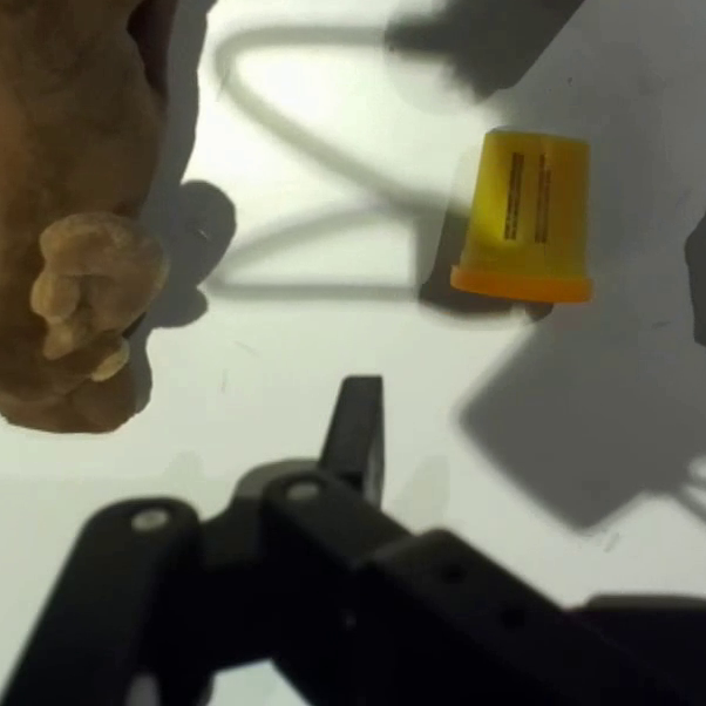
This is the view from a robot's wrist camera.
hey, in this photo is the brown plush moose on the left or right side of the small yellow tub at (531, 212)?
left

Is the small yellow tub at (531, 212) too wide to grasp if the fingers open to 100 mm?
no

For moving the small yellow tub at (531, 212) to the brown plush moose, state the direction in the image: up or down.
up

